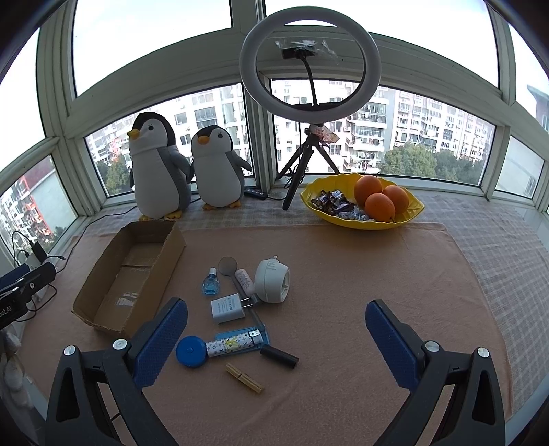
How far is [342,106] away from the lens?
346 millimetres

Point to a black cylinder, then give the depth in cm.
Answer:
(279,356), 24.9 cm

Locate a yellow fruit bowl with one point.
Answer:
(362,202)

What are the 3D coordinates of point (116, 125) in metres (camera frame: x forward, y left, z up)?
(0.476, 0.525, 0.375)

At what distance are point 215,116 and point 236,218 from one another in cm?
29.2

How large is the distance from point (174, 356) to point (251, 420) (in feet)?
0.484

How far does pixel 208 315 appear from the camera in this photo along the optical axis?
1.032ft

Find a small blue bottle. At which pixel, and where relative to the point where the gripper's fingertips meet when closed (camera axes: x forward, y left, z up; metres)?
(210,285), offset (0.215, 0.112, -0.044)

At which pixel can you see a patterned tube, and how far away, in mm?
(228,345), 262 mm

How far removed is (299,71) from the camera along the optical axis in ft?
1.211

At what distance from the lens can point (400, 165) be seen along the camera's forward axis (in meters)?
0.574

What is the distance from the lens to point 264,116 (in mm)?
458

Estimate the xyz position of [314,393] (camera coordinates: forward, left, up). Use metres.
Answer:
(0.215, -0.049, -0.198)

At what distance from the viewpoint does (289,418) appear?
0.629ft

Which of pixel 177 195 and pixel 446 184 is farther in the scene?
pixel 446 184

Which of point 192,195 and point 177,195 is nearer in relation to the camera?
point 177,195

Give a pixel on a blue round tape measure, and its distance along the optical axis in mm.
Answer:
(189,351), 256 mm

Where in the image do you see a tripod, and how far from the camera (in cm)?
[304, 156], 45.9 cm

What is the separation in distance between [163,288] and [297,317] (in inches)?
9.62

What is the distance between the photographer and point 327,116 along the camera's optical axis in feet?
1.202

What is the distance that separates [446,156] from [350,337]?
0.710 m

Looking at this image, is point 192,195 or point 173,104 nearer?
point 173,104

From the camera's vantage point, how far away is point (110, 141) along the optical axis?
0.513 metres
